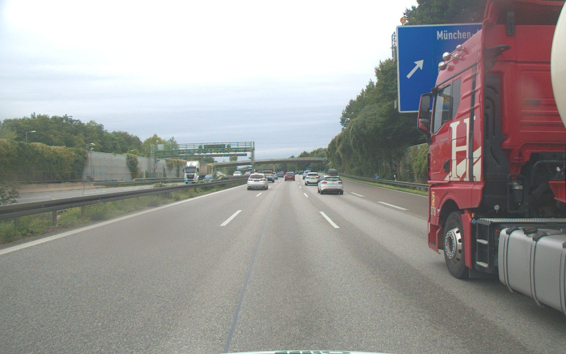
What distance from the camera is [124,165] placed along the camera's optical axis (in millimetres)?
79197

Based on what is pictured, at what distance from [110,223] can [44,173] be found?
4466 centimetres

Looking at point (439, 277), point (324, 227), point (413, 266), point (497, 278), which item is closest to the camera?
point (497, 278)

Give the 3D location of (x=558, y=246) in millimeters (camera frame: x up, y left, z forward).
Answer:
(-667, -2620, 4607)

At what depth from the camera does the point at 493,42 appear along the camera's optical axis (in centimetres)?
625

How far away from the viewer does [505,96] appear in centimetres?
581

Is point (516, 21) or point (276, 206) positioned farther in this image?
point (276, 206)

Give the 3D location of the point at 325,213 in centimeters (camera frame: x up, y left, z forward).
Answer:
(-145, -149, 1865)

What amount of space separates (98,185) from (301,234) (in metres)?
56.5

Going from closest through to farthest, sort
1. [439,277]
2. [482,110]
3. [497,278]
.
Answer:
1. [497,278]
2. [482,110]
3. [439,277]

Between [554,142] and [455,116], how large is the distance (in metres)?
2.04

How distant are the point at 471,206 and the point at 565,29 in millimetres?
2469

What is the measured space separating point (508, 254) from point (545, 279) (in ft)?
2.05

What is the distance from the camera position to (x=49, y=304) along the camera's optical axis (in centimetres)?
556

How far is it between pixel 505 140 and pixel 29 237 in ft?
34.5

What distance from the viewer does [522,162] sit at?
5780 mm

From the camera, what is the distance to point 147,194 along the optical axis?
21.8m

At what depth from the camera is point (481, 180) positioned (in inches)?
253

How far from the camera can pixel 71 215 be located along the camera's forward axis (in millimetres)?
15443

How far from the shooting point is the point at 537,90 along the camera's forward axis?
5.66 meters

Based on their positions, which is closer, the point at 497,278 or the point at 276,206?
the point at 497,278

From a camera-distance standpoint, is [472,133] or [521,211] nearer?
[521,211]

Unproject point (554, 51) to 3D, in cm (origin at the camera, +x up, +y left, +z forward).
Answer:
(140, -319, 570)
